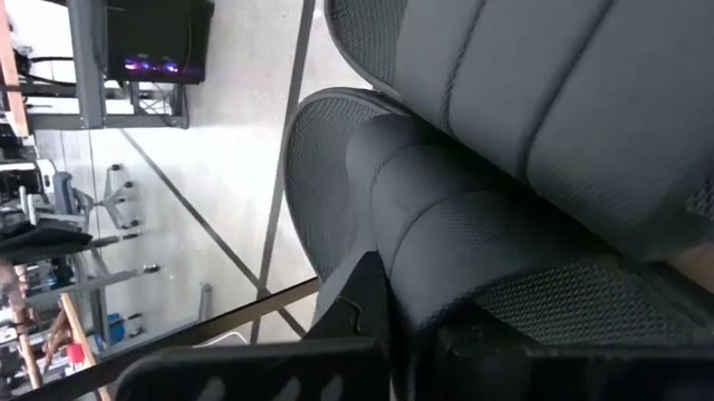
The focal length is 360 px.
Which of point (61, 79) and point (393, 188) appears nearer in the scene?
point (393, 188)

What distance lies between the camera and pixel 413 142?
4.60 inches

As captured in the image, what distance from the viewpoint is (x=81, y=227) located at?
3178mm

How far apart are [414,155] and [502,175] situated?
2.6 cm

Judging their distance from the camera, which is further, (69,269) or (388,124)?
(69,269)

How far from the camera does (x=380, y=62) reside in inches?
5.39

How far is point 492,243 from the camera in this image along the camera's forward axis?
0.077m

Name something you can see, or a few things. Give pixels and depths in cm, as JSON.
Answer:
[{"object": "fine dotted grain", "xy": [502, 224], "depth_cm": 8.2}]

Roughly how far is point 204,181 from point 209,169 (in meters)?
0.113

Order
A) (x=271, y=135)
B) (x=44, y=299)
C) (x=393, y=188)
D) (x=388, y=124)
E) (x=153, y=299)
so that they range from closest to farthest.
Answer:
(x=393, y=188), (x=388, y=124), (x=271, y=135), (x=44, y=299), (x=153, y=299)

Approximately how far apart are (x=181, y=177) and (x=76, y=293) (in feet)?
4.502

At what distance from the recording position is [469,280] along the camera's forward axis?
7.1 centimetres

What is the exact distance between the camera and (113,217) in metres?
3.422

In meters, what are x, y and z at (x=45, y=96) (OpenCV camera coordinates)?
(-1.727, -0.594, 1.958)

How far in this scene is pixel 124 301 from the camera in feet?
13.584

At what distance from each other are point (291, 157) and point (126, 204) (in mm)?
3986

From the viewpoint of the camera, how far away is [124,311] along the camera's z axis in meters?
4.226

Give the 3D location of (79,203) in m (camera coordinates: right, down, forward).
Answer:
(-2.513, -0.010, 3.202)
